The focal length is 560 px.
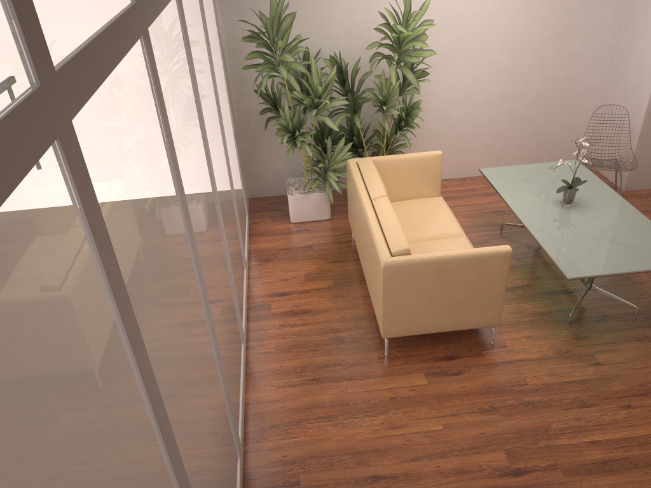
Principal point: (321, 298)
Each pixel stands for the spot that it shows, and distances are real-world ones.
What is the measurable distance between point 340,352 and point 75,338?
122 inches

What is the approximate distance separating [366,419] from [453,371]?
747 mm

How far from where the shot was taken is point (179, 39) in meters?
2.71

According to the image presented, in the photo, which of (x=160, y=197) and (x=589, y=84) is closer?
(x=160, y=197)

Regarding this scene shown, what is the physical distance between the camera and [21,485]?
0.85m

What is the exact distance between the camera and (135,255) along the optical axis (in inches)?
62.2

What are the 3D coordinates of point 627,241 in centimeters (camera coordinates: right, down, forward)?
(222, -41, 407)

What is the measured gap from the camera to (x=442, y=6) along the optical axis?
5370 mm

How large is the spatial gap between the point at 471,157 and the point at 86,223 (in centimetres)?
572

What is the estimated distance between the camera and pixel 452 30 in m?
5.51

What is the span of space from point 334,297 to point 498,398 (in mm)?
1611

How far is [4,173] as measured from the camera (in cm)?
88

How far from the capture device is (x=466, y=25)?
18.0 ft

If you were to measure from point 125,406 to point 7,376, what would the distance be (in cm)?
54

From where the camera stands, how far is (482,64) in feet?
18.8

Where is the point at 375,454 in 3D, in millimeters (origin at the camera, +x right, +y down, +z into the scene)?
(323, 938, 3367)

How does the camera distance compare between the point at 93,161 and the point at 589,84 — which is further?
the point at 589,84

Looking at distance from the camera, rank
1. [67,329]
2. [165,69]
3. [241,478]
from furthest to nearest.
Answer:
[241,478]
[165,69]
[67,329]

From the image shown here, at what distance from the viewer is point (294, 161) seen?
6137mm

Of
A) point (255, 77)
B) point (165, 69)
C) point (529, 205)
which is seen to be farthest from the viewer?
point (255, 77)

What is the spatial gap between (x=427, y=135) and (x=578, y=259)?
273 cm

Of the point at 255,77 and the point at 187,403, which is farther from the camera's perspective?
the point at 255,77

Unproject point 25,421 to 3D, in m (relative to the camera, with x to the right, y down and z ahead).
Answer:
(-0.46, 0.19, 0.88)
